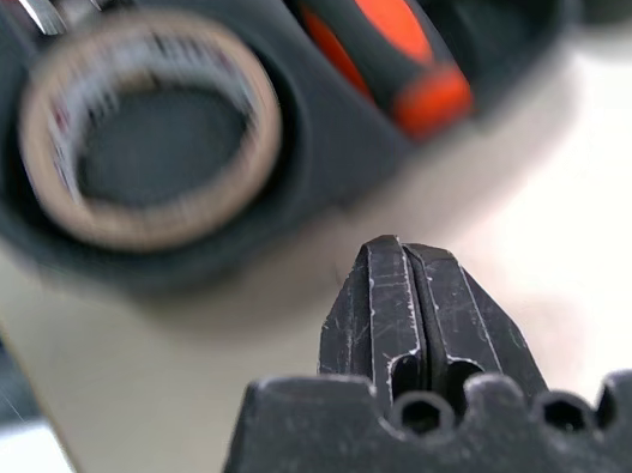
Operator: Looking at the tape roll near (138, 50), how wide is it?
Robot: Approximately 2.3 in.
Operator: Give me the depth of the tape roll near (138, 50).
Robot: Approximately 4.7 in.
